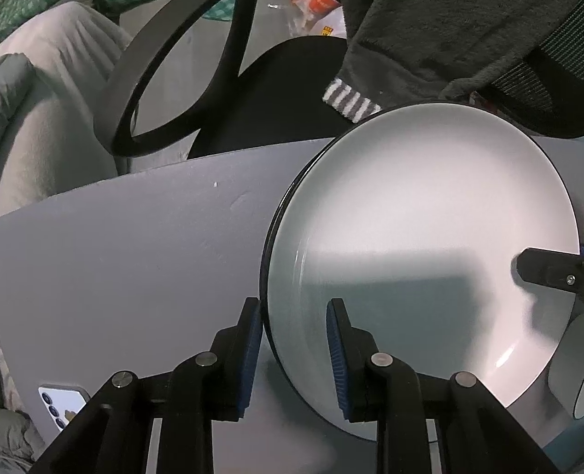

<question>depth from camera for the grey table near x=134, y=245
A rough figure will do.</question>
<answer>153 millimetres.</answer>
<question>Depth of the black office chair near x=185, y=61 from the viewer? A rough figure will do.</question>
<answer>797 millimetres.</answer>
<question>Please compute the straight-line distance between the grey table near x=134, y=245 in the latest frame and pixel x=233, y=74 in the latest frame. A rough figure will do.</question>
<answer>318 millimetres.</answer>
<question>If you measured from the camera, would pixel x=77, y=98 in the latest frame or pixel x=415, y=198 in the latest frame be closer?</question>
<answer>Pixel x=415, y=198 in the latest frame.</answer>
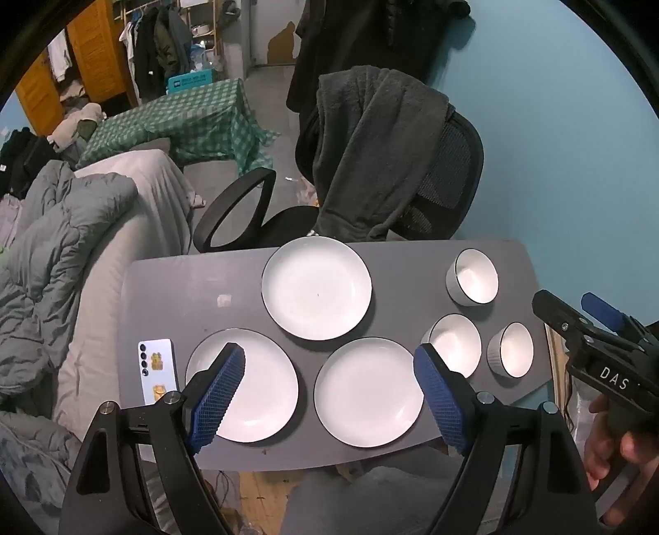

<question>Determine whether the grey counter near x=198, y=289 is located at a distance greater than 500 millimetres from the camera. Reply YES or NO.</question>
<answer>NO.</answer>
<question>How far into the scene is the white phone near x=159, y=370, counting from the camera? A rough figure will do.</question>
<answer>319 millimetres.</answer>
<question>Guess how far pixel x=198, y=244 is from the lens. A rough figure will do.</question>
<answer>495 millimetres.</answer>
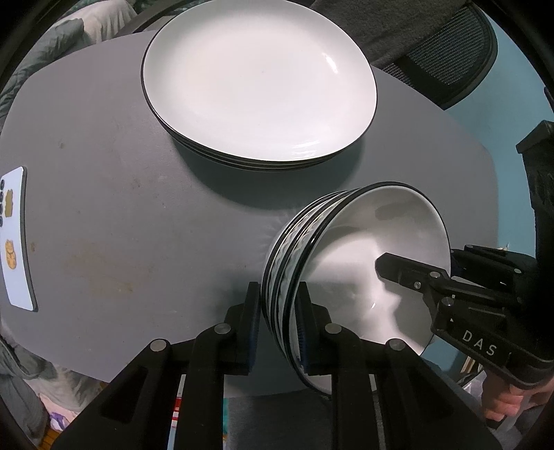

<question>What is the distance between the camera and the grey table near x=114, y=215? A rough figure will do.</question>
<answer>127 millimetres.</answer>
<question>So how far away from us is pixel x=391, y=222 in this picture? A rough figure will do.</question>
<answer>121 millimetres.</answer>
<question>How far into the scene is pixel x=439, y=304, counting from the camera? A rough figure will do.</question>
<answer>72 millimetres.</answer>
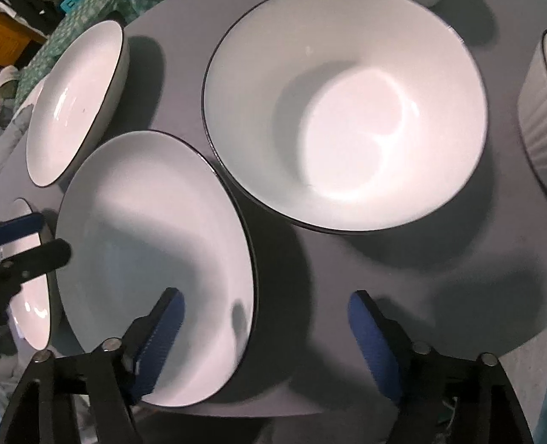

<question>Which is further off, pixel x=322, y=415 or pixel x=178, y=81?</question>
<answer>Pixel x=178, y=81.</answer>
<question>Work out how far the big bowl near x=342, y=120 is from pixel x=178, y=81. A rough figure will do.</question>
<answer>125 millimetres.</answer>
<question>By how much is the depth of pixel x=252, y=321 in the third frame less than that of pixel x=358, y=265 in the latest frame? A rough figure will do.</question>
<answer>50 millimetres.</answer>
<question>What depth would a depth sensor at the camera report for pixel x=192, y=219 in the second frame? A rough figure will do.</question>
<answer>1159 millimetres.</answer>
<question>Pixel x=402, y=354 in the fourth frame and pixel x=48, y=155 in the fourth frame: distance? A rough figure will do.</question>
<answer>331 millimetres.</answer>
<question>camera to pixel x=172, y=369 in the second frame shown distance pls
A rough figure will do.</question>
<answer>326 millimetres.</answer>
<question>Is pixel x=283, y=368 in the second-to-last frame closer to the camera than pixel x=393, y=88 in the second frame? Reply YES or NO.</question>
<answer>YES.</answer>
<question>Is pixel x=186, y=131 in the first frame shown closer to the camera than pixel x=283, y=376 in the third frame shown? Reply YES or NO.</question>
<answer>NO.</answer>
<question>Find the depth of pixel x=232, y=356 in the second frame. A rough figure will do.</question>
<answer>99 millimetres.</answer>
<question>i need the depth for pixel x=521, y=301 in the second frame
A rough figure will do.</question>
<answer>463 millimetres.</answer>
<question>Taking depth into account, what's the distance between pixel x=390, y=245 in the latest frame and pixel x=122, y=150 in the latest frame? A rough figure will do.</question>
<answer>170 millimetres.</answer>
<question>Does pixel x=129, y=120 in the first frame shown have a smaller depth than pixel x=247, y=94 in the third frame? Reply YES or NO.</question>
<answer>NO.</answer>
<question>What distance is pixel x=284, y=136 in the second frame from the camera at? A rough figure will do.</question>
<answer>1463 millimetres.</answer>
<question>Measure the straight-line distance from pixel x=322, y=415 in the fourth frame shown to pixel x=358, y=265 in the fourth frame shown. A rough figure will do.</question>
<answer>102 millimetres.</answer>
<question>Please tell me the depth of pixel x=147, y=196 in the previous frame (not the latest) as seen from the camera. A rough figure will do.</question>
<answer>134 millimetres.</answer>
